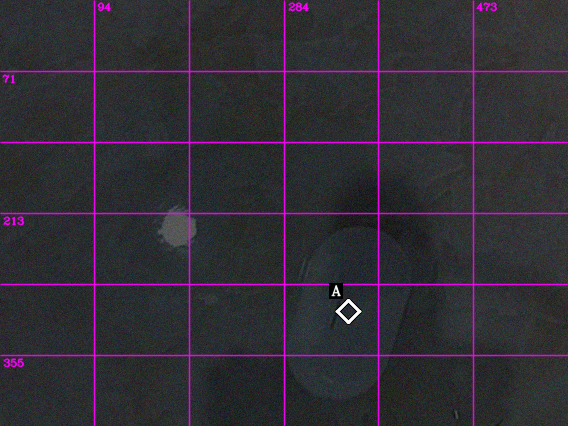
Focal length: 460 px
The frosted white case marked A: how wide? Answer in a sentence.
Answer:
The width across the frosted white case marked A works out to 39mm.
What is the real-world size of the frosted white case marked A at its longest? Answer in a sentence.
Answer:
In real life, the frosted white case marked A is about 67mm long.
